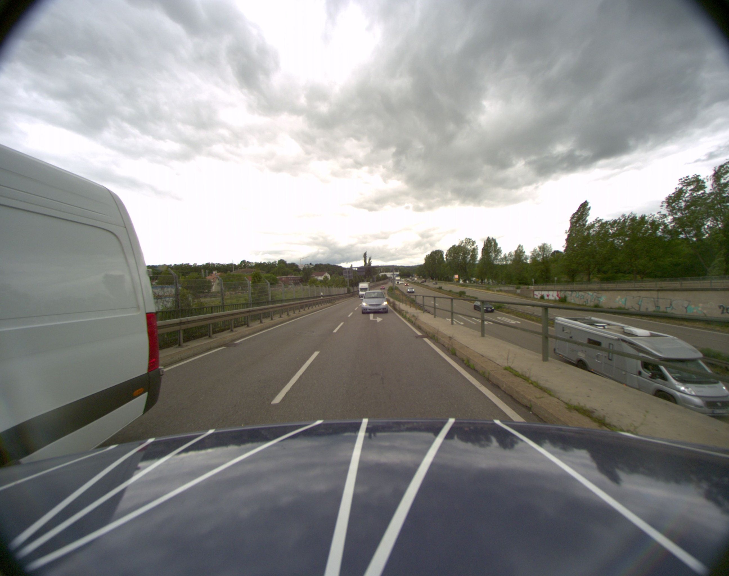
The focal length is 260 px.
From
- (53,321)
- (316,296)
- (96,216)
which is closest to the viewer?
(53,321)

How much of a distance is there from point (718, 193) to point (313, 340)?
60.7 m

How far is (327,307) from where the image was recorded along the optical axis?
2634cm

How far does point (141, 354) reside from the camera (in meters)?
2.43

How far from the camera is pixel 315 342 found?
8.53 m

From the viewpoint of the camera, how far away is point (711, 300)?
84.6 feet

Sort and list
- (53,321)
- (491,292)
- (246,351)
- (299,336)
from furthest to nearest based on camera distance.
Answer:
(491,292) > (299,336) > (246,351) > (53,321)

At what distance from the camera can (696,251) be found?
40.6 m

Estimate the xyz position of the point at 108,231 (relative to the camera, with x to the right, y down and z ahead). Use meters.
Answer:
(-2.34, -0.54, 2.33)

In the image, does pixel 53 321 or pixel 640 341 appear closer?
pixel 53 321

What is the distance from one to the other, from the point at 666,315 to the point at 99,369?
46021 millimetres

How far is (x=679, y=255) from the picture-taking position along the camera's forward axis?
150ft

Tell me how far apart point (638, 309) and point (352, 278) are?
5165 centimetres

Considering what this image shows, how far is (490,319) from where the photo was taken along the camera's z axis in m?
32.5

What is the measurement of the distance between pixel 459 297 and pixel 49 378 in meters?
60.5

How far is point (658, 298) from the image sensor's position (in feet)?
101

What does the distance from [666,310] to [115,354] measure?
4643 cm

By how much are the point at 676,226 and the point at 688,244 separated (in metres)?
3.06

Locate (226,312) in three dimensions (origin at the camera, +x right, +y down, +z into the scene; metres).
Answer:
(-5.81, 0.89, 10.69)

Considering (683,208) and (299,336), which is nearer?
(299,336)

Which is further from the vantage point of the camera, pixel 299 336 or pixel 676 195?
pixel 676 195

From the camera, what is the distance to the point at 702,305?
2653 cm

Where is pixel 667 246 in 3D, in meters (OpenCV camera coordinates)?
(54.37, -8.02, 46.13)
